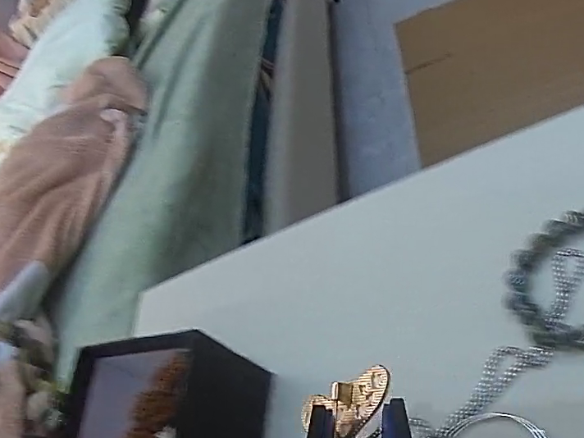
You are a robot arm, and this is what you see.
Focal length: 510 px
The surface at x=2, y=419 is four centimetres above the work surface.
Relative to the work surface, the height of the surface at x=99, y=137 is three centimetres.
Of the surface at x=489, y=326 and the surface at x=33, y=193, the surface at x=489, y=326 is lower.
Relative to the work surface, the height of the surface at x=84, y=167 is three centimetres.
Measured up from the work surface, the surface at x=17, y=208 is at seven centimetres.
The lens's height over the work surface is twenty centimetres.
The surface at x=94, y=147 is three centimetres above the work surface.
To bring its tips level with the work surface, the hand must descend eight centimetres.
